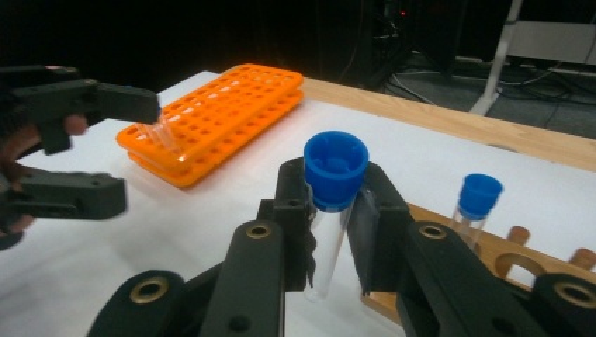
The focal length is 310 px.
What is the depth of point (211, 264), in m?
0.272
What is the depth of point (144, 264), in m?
0.279
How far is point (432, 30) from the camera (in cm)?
169.0
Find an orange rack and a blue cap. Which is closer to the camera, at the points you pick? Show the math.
Orange rack: pixel (222, 115), depth ~ 38.2 cm
Blue cap: pixel (336, 152), depth ~ 8.2 cm
Comparison: 8.2 < 38.2
Answer: blue cap
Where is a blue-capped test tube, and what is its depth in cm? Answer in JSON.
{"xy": [482, 187], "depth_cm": 13.9}
